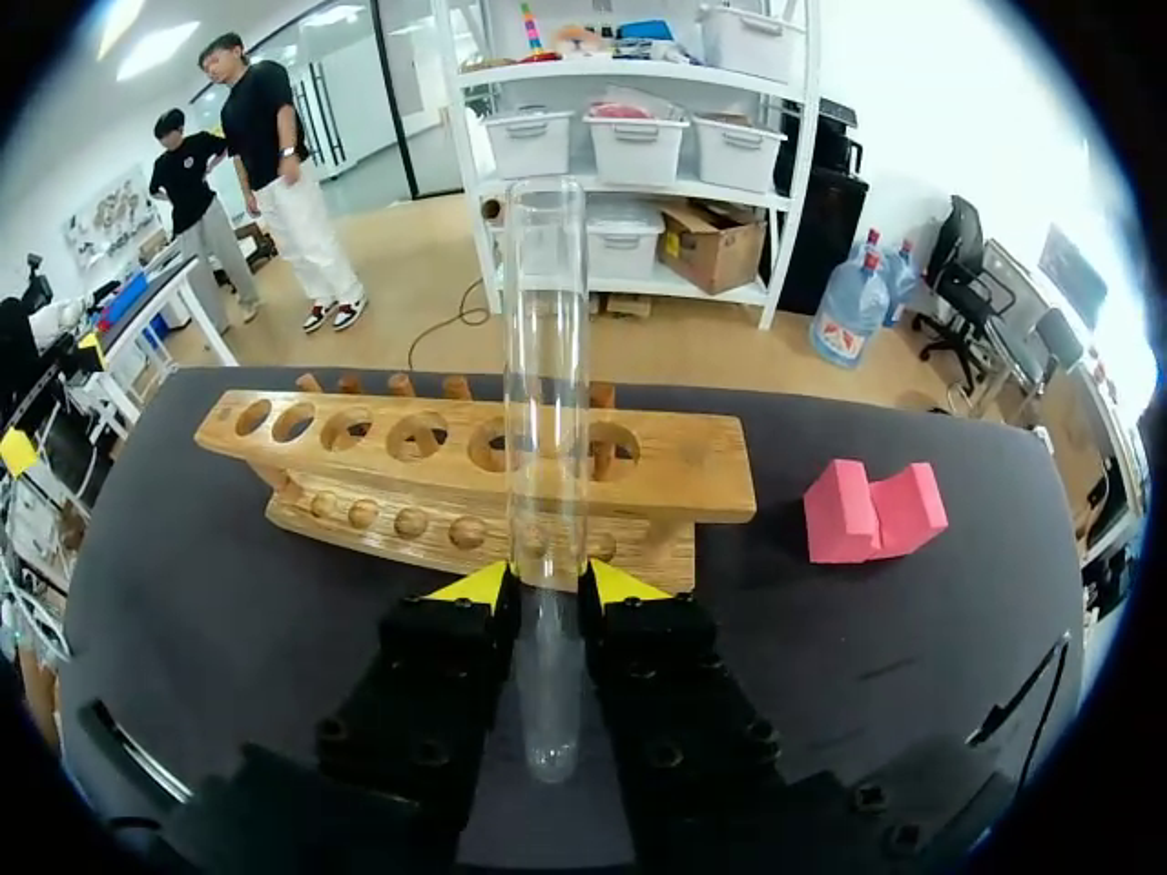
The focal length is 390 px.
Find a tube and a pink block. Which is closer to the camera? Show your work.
Tube: pixel (544, 281), depth: about 9.6 cm
Pink block: pixel (841, 511), depth: about 14.1 cm
Depths: 9.6 < 14.1
Answer: tube
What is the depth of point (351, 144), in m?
2.53
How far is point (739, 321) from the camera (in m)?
1.45
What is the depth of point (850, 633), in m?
0.13
